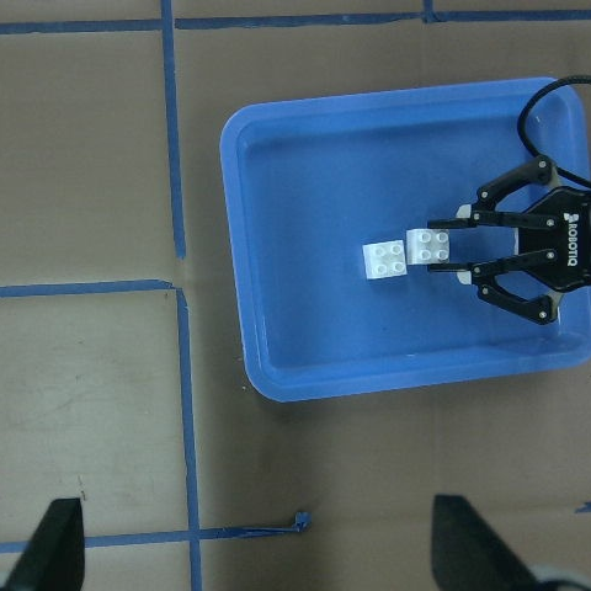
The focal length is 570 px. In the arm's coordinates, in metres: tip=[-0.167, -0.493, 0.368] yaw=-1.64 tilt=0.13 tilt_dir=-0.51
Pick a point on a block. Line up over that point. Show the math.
Block: at (383, 257)
Spot straight below the gripper: (210, 362)
Error right in the picture ≈ 0.158 m
Error up in the picture ≈ 0.094 m
Picture right, in the arm's axes = (cos(yaw), sin(yaw)) = (cos(-1.64), sin(-1.64)) = (-0.069, -0.998)
Picture up, in the arm's axes = (-sin(yaw), cos(yaw)) = (0.998, -0.069)
Move = error right · picture right + error up · picture up = 0.158 · (-0.069, -0.998) + 0.094 · (0.998, -0.069) = (0.083, -0.164) m
New position = tip + move = (-0.167, -0.493) + (0.083, -0.164) = (-0.084, -0.657) m
Distance to move = √(0.083² + (-0.164)²) = 0.184 m
Lined up to begin with (within 0.02 m)? 0.184 ≥ 0.02, so no
